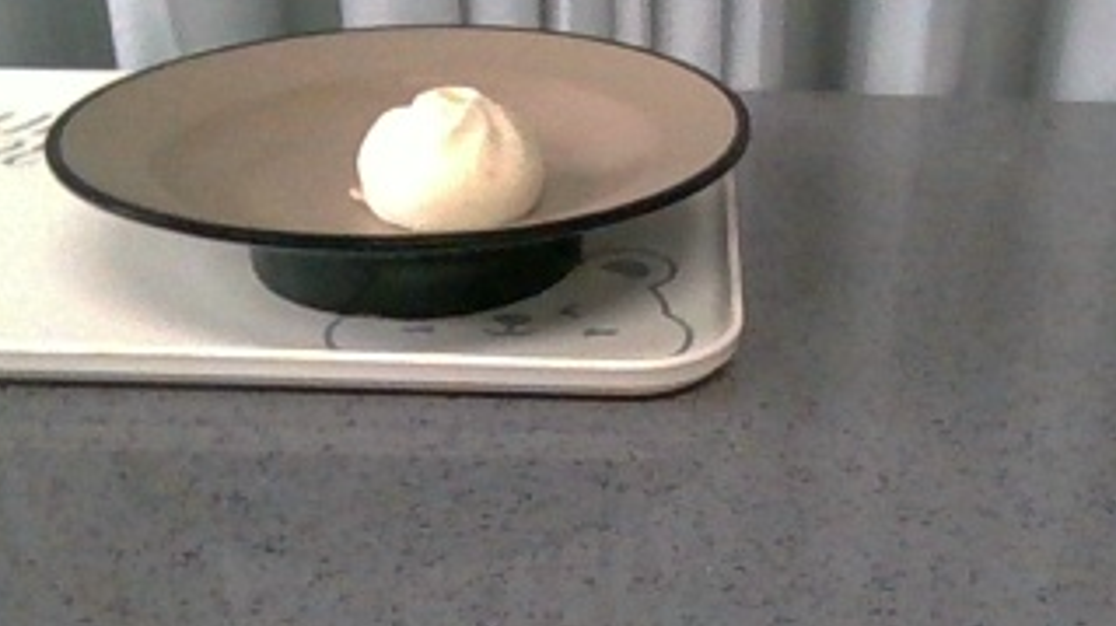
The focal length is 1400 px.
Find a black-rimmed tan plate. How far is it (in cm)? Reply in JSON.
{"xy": [232, 141], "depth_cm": 49.6}
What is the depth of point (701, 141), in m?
0.47
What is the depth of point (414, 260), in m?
0.43
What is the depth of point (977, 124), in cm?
64.1
